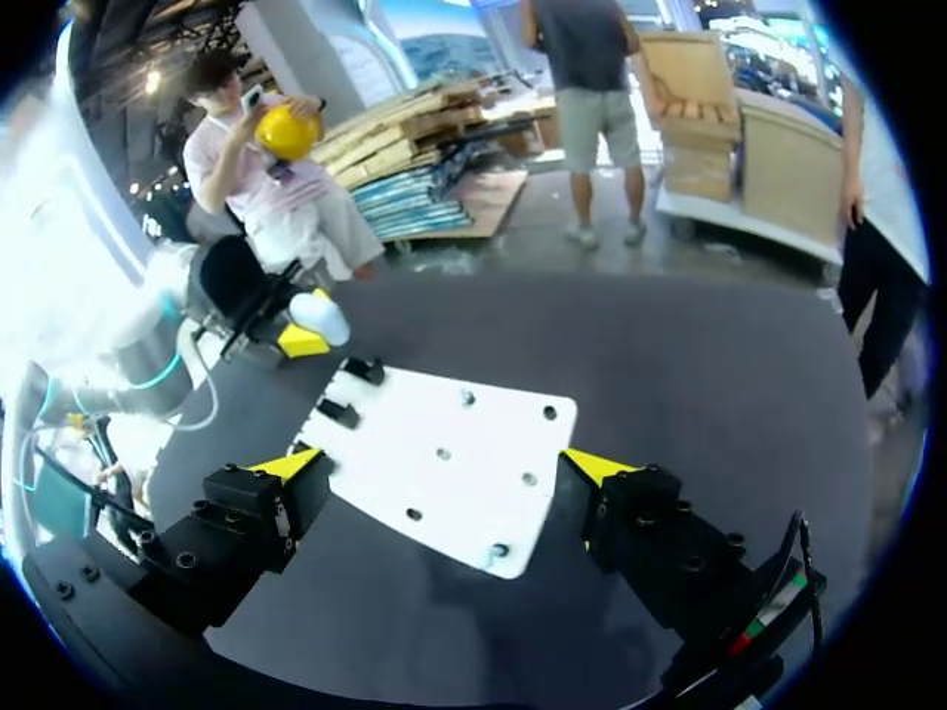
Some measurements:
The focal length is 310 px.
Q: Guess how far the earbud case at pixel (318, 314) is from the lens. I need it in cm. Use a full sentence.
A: Seen from the camera, the earbud case at pixel (318, 314) lies at a depth of 23.5 cm.
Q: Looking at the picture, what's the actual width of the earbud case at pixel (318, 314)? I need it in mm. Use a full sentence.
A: In reality, the earbud case at pixel (318, 314) is 30 mm wide.
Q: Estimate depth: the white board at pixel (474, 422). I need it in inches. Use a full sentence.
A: Along the camera's viewing axis, the white board at pixel (474, 422) is 11.1 in out.
